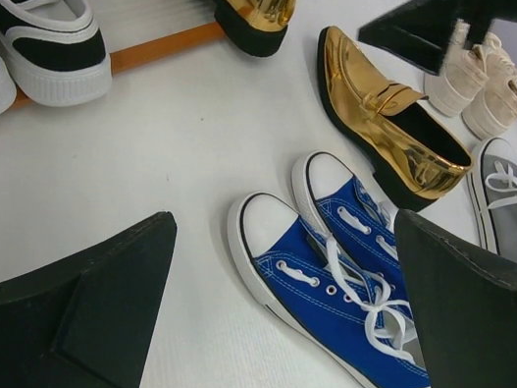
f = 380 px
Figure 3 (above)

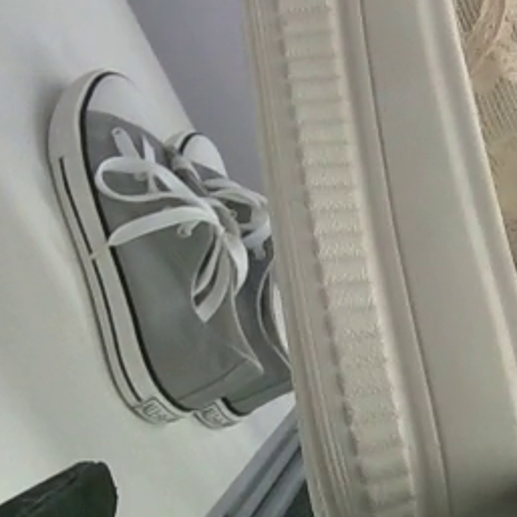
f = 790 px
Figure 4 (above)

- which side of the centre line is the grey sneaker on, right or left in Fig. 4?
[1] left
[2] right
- [1] left
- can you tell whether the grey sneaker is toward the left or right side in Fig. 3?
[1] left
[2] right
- [2] right
